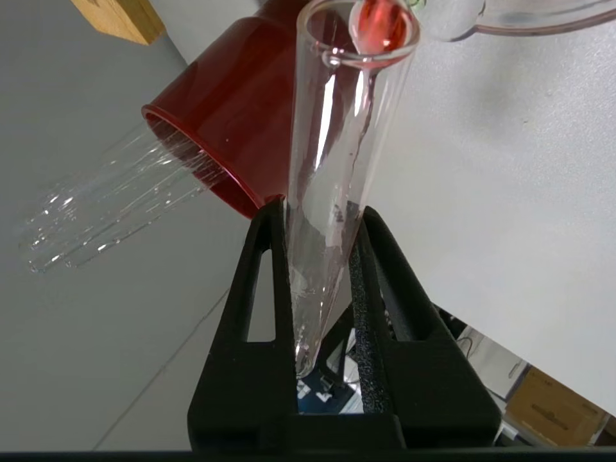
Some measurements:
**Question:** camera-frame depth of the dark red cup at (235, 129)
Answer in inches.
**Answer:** 6.7 in.

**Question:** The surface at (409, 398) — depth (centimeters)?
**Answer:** 7.1 cm.

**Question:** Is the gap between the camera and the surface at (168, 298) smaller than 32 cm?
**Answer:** No.

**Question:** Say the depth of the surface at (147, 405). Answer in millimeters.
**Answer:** 571 mm.

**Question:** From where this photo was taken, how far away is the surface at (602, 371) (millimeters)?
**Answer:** 311 mm.

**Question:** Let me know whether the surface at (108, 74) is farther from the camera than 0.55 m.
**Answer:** No.

